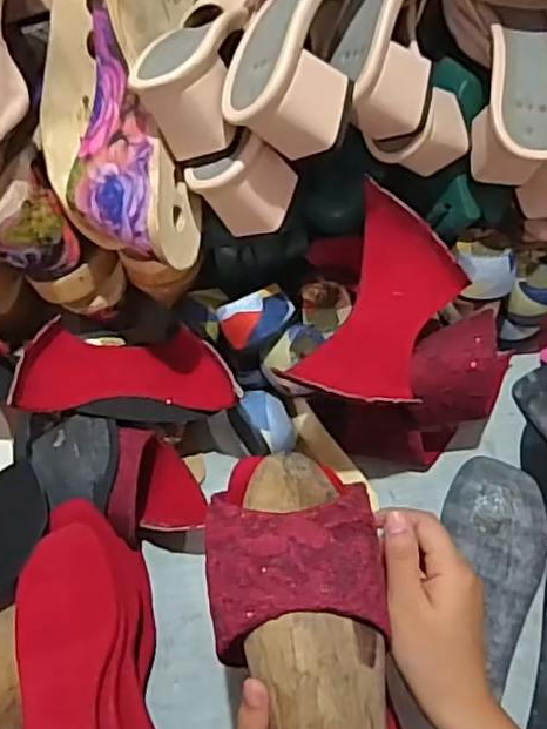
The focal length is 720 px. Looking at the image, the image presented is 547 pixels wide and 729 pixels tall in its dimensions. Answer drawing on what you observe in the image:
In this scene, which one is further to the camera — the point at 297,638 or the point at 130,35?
the point at 130,35

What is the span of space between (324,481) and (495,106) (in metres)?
0.284

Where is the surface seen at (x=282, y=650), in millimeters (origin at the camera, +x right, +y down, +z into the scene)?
(4, 143, 352)

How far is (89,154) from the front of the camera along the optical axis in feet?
1.614

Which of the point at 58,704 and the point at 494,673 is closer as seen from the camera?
the point at 58,704

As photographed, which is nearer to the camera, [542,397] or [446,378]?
[446,378]

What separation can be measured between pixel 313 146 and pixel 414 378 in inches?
7.27

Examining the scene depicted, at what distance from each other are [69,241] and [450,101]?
0.980 ft

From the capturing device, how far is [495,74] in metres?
0.494

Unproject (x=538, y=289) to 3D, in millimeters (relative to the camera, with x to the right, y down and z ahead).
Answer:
(216, -61, 588)

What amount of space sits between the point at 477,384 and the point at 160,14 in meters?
0.350

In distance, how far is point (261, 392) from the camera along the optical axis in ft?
1.916

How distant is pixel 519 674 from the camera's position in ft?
1.757

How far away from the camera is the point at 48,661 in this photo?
0.476m

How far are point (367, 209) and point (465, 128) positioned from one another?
3.52 inches

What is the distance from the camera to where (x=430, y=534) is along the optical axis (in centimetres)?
41.0

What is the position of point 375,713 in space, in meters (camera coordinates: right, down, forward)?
(0.053, 0.182, 0.367)

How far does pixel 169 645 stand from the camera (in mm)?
543

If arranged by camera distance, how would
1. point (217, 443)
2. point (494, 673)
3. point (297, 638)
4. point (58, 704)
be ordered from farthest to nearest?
point (217, 443)
point (494, 673)
point (58, 704)
point (297, 638)

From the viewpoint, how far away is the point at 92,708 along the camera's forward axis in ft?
1.516

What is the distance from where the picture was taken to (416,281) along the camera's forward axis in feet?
1.797

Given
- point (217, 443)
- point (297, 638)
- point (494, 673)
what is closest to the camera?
point (297, 638)

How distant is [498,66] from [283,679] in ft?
1.364
